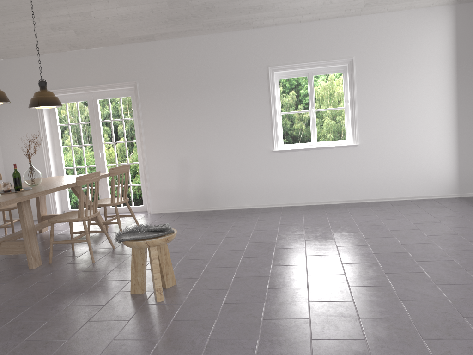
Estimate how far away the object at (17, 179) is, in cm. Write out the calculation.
Edges: (14, 163), (18, 191)
Actual size ≈ 31.5 cm
Size in pixels = √((18 − 14)² + (191 − 163)²) = 28 px
Focal length ≈ 410 px
Depth = focal length × actual size / size in pixels = 410 × 31.5 / 28 = 461.2 cm
